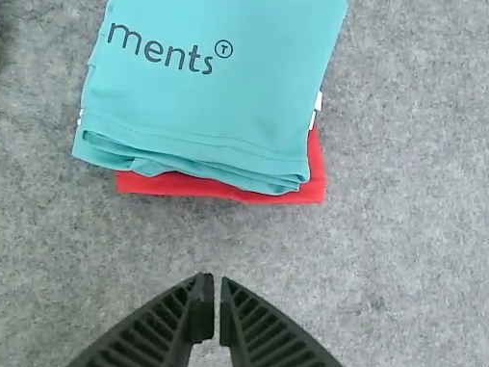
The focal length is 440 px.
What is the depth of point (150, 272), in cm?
29.6
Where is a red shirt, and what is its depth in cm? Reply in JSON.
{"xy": [168, 184], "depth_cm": 27.3}
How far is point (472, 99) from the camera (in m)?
0.395
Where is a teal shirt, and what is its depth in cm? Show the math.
Pixel: (217, 71)
Opposite edges: (86, 78), (321, 95)
Size in pixels = sqrt((321 - 86)**2 + (95 - 78)**2) = 236 px
True size ~ 14.8 cm
Depth = focal length * true size / size in pixels = 440 * 14.8 / 236 = 27.6 cm
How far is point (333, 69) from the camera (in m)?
0.348
